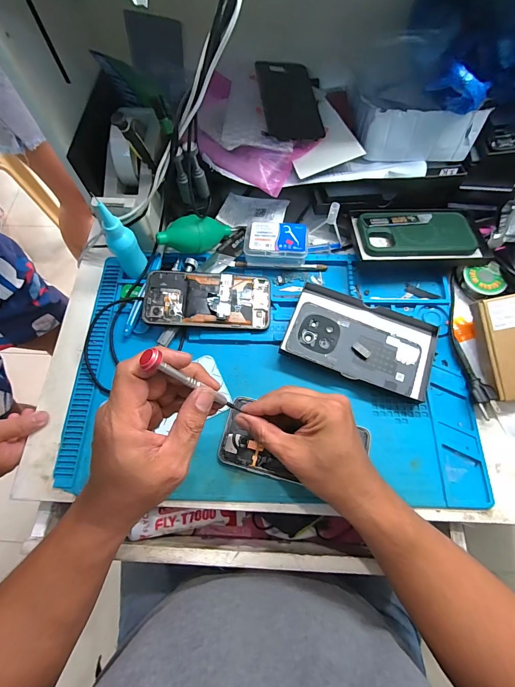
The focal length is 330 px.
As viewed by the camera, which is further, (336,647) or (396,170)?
(396,170)

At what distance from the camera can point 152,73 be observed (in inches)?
19.34

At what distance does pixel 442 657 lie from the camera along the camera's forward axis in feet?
0.927

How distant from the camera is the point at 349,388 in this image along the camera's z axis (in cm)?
39.8

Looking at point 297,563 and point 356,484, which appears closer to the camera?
point 356,484

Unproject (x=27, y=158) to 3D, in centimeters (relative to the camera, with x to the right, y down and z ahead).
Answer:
(-55.2, -44.5, 78.9)

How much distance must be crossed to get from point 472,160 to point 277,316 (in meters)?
0.321

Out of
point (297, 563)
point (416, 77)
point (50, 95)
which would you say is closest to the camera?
point (297, 563)

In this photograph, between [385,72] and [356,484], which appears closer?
[356,484]

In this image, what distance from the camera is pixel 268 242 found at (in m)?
0.435

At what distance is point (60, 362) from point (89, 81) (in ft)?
1.287

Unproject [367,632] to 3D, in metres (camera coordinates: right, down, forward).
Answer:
(0.100, 0.263, 0.299)

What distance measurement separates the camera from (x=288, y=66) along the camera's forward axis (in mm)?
470

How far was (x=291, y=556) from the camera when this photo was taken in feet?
1.160

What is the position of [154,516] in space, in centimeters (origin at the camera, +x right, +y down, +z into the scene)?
(-12.0, 20.1, 38.3)

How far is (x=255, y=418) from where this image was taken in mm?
326

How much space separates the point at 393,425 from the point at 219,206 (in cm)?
38.1

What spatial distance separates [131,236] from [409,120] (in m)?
0.364

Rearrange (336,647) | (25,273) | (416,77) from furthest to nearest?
(25,273) → (416,77) → (336,647)

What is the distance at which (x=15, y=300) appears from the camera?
1.812ft

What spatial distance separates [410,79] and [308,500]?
54.0 cm

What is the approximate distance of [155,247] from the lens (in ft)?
1.481

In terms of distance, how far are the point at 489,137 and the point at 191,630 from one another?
0.630m
